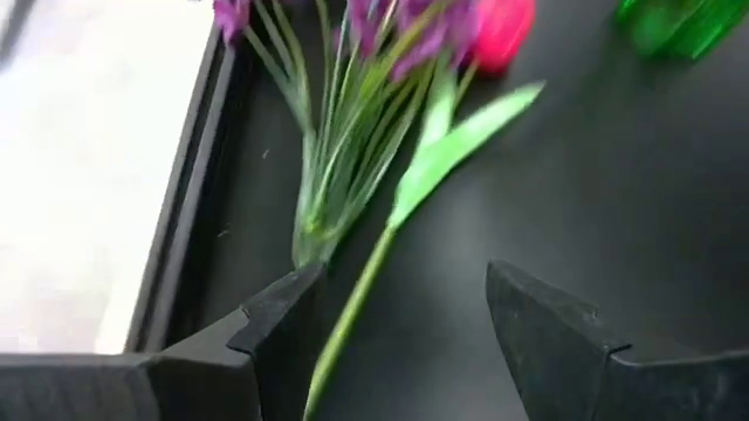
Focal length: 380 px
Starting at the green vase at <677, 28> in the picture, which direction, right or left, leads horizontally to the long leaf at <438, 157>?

left

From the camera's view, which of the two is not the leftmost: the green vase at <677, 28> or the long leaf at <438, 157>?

the green vase

